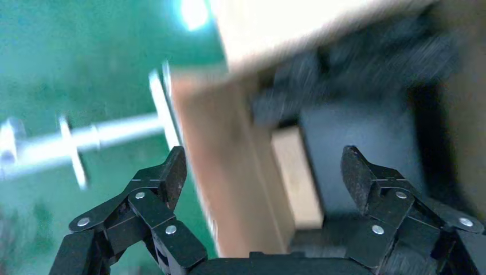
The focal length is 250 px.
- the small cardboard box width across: 2.0in.
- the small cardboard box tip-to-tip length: 7.4in.
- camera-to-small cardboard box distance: 17.1in.
